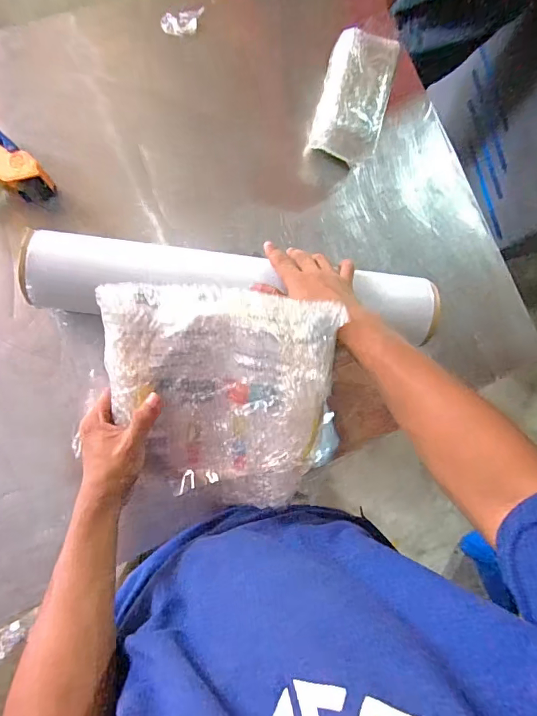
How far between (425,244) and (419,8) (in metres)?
0.58

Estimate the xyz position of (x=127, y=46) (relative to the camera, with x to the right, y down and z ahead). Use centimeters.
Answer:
(-20.8, -46.1, 66.1)

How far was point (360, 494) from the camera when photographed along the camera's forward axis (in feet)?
4.65

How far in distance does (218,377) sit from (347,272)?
0.21 metres

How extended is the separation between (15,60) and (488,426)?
2.523 feet

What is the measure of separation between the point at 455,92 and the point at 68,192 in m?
1.02

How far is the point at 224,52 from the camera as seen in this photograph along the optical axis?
2.192 feet

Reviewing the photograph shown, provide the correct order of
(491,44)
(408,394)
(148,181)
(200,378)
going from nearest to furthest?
(408,394) < (200,378) < (148,181) < (491,44)

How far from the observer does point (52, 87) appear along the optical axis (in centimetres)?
65.2

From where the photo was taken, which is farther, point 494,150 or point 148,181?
point 494,150

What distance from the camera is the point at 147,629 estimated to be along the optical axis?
40.0cm

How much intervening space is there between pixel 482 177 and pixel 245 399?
3.548 feet

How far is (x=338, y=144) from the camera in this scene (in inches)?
24.41

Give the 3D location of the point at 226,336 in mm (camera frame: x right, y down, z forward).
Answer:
(-43, -22, 461)

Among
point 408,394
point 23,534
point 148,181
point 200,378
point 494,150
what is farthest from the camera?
point 494,150

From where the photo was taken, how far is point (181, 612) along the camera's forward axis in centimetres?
39.7

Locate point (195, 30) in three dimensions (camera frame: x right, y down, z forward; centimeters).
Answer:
(-10.9, -48.6, 66.4)

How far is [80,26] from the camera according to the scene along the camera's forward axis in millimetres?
645

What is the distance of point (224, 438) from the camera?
0.49 metres

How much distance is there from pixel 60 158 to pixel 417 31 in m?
0.79

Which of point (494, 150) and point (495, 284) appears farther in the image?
point (494, 150)

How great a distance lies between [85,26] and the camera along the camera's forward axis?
2.121ft

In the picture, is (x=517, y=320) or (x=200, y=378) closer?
(x=200, y=378)
